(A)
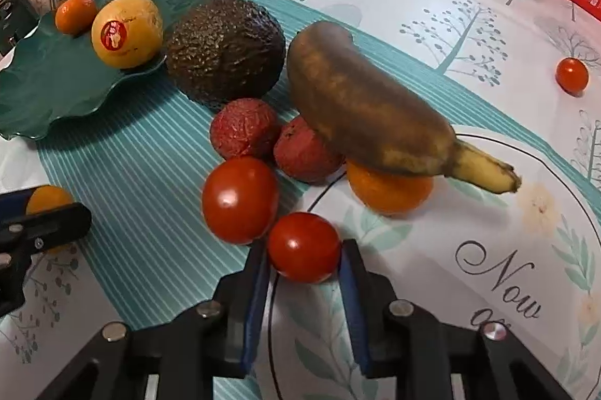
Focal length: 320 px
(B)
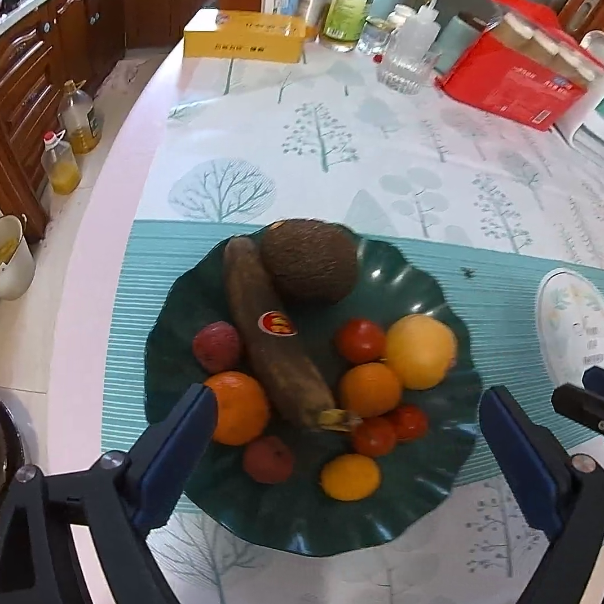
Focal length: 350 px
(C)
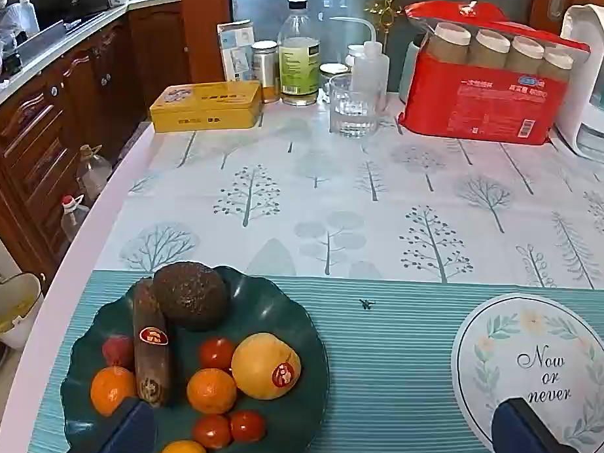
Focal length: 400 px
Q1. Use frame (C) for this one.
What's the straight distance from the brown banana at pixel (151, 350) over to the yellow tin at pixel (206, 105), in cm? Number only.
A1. 45.3

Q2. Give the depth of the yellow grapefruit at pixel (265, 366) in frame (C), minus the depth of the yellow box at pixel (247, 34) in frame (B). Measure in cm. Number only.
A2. -7.7

